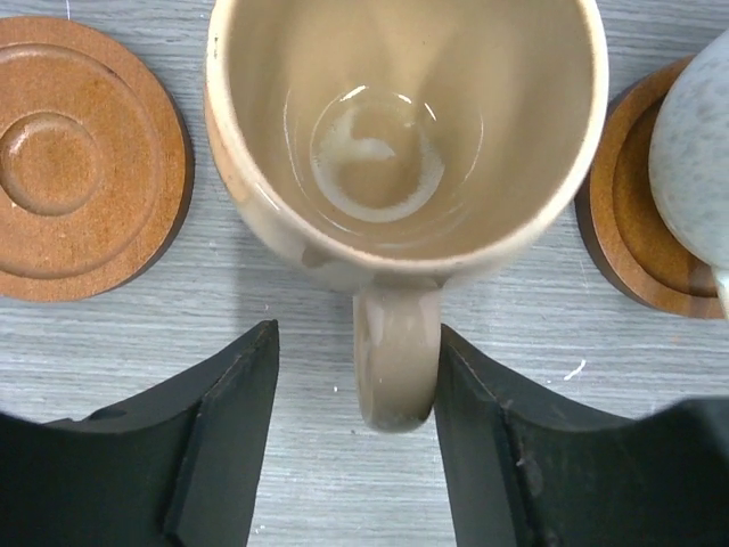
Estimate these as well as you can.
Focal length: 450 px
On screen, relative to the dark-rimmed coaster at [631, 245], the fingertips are lower.
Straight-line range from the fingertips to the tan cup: 0.076 m.
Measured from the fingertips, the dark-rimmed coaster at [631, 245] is 0.125 m away.
